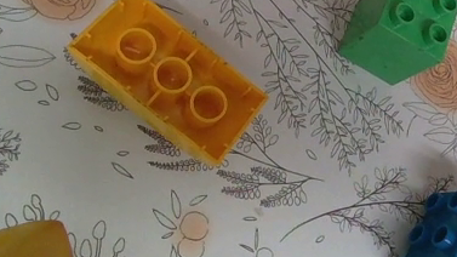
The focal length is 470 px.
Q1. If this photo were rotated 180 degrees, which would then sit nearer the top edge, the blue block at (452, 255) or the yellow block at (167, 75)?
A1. the blue block

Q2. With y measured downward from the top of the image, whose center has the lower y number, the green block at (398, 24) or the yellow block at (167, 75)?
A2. the green block

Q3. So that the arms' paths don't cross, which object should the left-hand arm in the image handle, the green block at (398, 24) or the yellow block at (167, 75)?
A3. the yellow block

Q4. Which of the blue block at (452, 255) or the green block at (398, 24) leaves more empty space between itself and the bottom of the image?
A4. the green block

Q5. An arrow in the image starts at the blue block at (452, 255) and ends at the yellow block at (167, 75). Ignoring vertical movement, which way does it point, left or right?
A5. left

